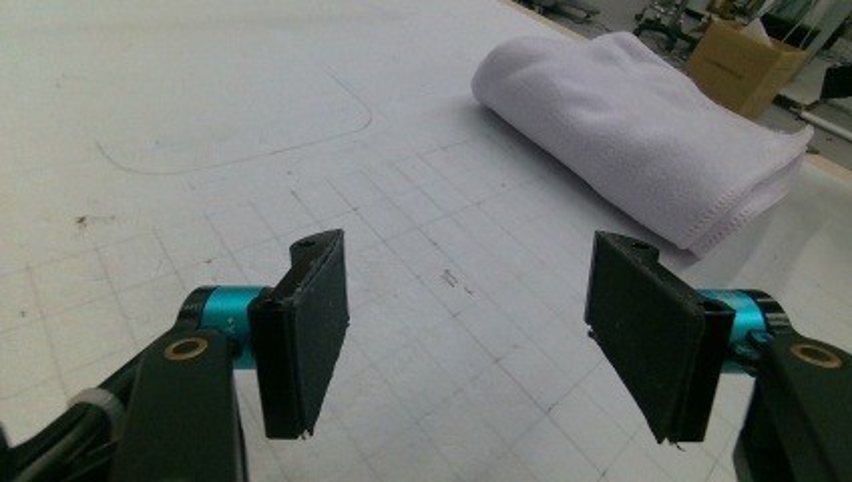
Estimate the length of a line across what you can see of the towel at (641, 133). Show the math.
True size ~ 17.5 cm
Edges: (490, 54), (773, 202)
Size in the image = sqrt((773 - 490)**2 + (202 - 54)**2) = 319 px
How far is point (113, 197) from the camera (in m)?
0.18
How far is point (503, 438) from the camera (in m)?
0.14
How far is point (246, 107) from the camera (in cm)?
24.8
